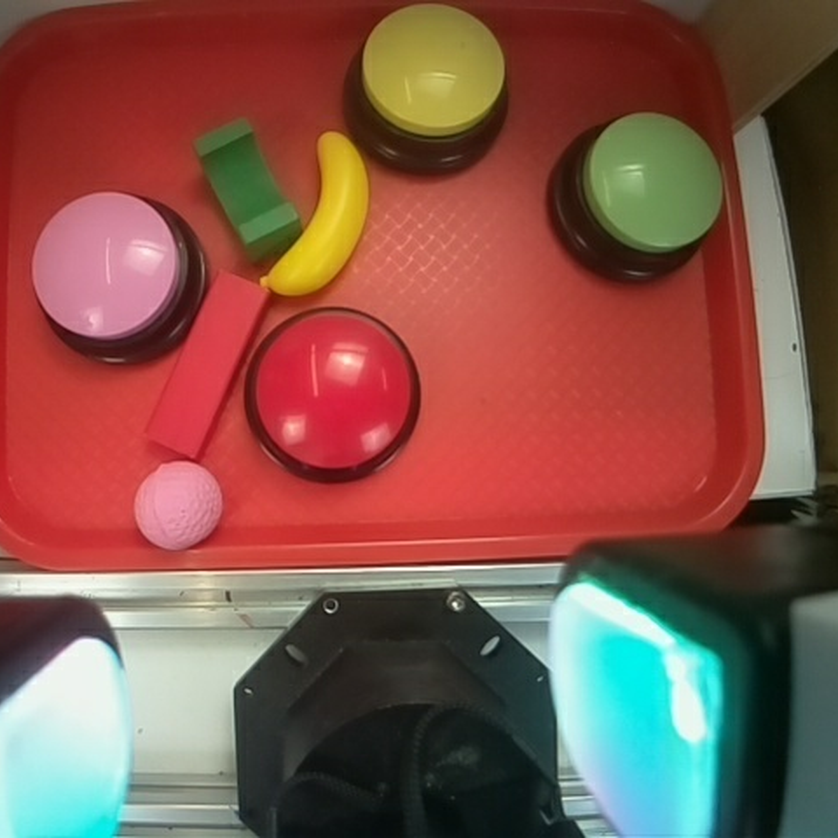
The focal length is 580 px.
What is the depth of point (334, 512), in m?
0.287
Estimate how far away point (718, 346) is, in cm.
29.3
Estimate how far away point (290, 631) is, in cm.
26.5
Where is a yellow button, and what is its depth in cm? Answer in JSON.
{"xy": [433, 74], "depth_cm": 26.6}
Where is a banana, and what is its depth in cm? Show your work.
Position in the image: (323, 217)
Edge pixels: (295, 296), (355, 149)
Apparent span = √((355 - 295)² + (296 - 149)²) = 159 px
Actual span ≈ 8.1 cm
Distance from the camera = focal length · actual span / apparent span = 580 · 8.1 / 159 = 29.5 cm
